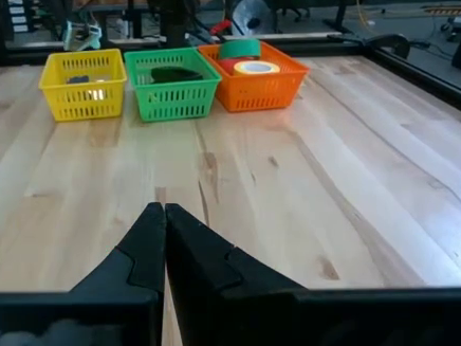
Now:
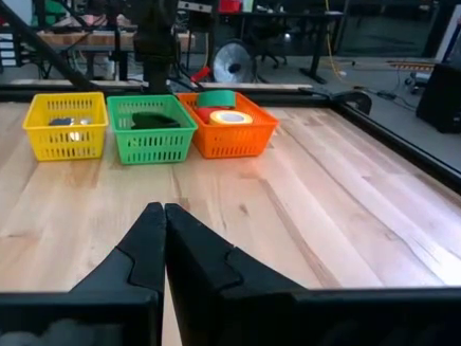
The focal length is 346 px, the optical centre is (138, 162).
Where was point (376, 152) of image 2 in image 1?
[416, 99]
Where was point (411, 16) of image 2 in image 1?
out of view
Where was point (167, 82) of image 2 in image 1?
[186, 35]
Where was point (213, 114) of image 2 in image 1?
[237, 65]
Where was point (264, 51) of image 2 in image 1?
[286, 3]
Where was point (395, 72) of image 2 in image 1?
[430, 18]
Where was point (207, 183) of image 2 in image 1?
[233, 137]
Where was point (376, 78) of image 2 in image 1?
[409, 26]
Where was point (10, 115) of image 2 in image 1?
[25, 78]
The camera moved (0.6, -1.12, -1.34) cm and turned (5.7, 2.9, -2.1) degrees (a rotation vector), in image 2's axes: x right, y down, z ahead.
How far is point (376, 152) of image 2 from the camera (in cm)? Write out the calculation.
In image 1: (416, 99)
Lens distortion: too large to triangulate
Depth by eye ≈ 51.8 cm
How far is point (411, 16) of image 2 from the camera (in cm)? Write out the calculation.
In image 1: out of view, so can't triangulate
Depth by eye ≈ 412.2 cm
